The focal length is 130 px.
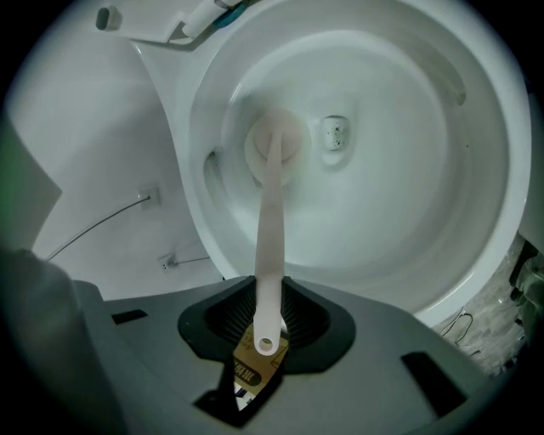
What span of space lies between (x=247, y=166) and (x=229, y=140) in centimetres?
5.5

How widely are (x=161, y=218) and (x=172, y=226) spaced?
6.9 cm

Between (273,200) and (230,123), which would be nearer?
(273,200)

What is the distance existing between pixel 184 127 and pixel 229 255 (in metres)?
0.197

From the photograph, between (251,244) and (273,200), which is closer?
(273,200)

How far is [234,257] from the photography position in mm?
177

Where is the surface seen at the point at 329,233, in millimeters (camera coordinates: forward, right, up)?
(185, 88, -25)

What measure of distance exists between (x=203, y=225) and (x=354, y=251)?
215mm

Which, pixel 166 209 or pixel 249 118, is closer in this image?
pixel 249 118

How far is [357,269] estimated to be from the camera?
0.145 metres

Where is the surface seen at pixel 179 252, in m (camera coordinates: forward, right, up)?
(0.599, -0.500, -0.197)

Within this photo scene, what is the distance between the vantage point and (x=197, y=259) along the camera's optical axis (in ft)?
2.259

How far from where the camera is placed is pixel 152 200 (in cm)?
46.9

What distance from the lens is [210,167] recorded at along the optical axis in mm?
198

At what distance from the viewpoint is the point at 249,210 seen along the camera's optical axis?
0.220 m

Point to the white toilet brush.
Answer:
(274, 154)

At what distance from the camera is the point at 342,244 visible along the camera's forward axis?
0.171 m

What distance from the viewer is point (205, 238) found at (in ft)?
0.575
